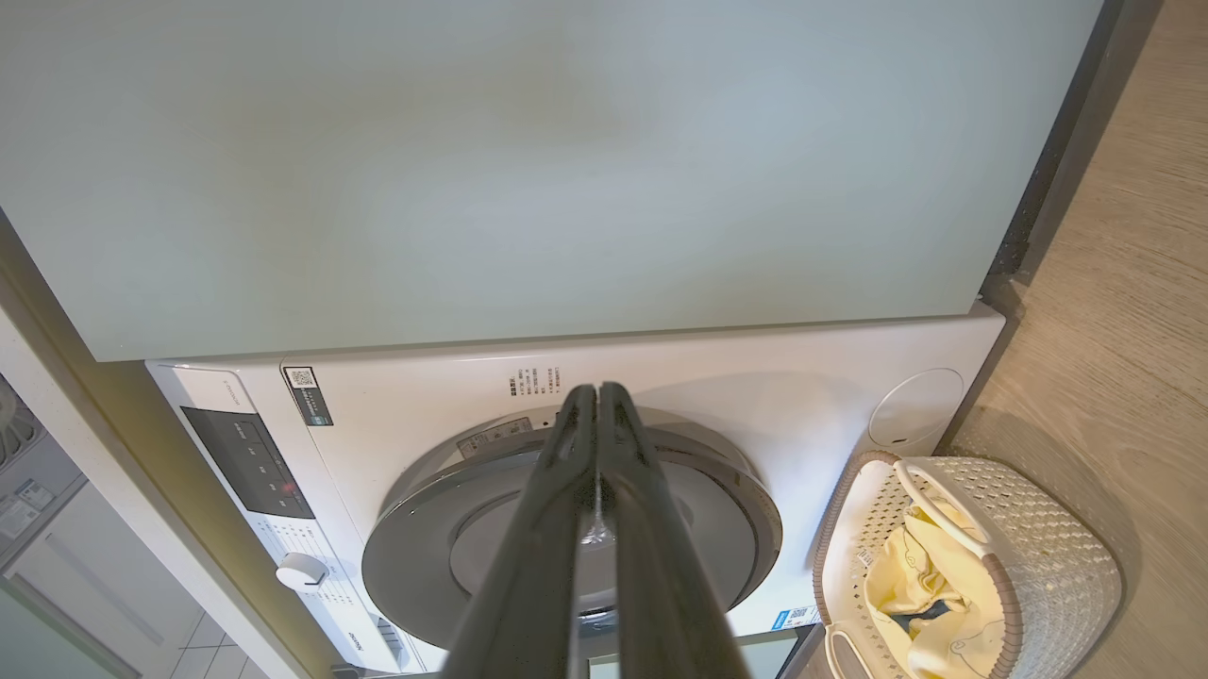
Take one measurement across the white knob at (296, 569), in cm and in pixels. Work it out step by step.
Real size ≈ 5.0 cm
Endpoints: (281, 562), (321, 582)
Size in the image = √((321 − 281)² + (582 − 562)²) = 45 px
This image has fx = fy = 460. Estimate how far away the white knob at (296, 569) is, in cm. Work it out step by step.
Distance = focal length × real size ÷ size in the image = 460 × 5.0 ÷ 45 = 51.1 cm
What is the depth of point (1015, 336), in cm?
46.8
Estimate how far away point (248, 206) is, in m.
0.307
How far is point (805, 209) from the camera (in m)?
0.359
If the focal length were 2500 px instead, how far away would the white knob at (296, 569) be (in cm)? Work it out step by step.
Distance = focal length × real size ÷ size in the image = 2500 × 5.0 ÷ 45 = 277.8 cm
